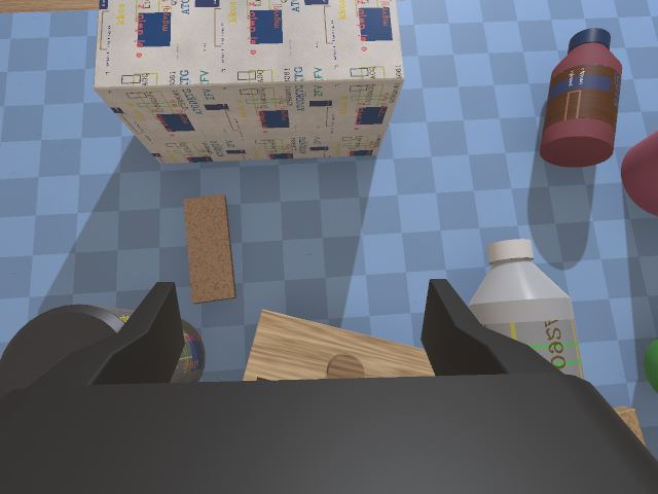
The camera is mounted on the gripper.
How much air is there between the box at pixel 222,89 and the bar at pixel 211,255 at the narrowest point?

Approximately 3.1 cm.

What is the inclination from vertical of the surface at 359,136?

Approximately 0°.

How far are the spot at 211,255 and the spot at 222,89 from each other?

Approximately 12.7 cm.

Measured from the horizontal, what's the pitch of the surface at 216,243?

Approximately 0°.

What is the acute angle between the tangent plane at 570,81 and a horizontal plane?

Approximately 52°.

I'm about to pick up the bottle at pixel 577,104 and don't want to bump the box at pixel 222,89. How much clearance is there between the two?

Approximately 12.8 cm.

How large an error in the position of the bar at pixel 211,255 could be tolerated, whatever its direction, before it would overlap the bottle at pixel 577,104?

Approximately 25.5 cm.

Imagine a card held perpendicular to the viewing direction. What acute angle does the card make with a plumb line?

Approximately 78°.

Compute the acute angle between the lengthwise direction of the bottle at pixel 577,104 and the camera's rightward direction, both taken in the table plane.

Approximately 76°.

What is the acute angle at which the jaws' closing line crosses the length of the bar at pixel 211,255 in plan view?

Approximately 83°.

